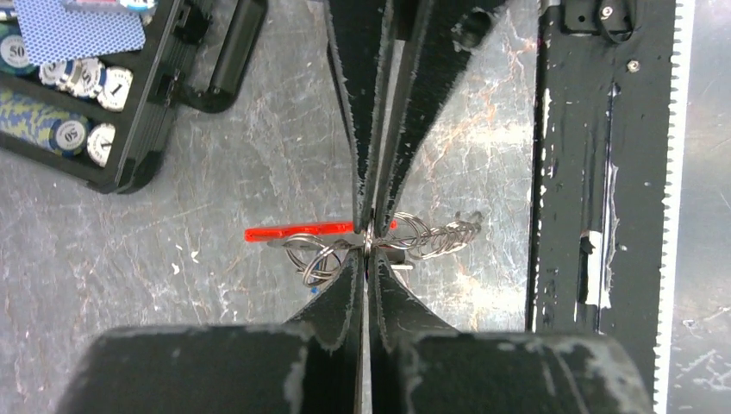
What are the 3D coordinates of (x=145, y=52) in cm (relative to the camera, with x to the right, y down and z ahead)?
(-19.1, -13.2, 31.2)

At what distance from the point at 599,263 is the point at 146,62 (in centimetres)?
44.3

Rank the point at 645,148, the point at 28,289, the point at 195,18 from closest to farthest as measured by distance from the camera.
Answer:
the point at 195,18 < the point at 645,148 < the point at 28,289

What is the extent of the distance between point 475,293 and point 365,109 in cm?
29.3

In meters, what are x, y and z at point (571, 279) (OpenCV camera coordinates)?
(0.190, 0.067, 0.353)

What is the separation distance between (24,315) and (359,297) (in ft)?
1.557

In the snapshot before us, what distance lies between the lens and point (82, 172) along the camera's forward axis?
1.051 feet

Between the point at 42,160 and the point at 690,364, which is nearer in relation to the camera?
the point at 42,160

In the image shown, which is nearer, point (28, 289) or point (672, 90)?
point (672, 90)

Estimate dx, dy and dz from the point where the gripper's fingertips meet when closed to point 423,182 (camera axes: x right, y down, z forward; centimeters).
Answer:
(5.2, -4.3, 21.1)

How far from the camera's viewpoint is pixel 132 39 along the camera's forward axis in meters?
0.319

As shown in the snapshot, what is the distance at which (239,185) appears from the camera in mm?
371

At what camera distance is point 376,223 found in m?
0.138

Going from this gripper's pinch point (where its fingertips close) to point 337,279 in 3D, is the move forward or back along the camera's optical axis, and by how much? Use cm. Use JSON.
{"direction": "back", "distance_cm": 4.2}

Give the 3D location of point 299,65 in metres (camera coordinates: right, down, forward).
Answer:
(-0.070, -0.139, 0.363)

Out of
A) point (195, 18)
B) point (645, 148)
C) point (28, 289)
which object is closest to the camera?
point (195, 18)

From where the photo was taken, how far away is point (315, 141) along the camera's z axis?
1.197 feet

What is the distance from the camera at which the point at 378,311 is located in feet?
0.277

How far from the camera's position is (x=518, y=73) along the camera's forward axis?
0.351 metres

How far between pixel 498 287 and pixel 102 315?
405mm

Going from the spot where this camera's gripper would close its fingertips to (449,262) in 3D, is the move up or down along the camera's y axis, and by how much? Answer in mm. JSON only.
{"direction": "down", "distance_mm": 34}

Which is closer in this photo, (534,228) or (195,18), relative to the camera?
(195,18)

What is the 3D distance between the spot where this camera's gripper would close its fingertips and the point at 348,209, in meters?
0.218

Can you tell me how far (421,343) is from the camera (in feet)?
0.107

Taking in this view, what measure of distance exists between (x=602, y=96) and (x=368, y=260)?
1.080ft

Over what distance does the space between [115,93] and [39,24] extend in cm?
7.0

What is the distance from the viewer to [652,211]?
0.345m
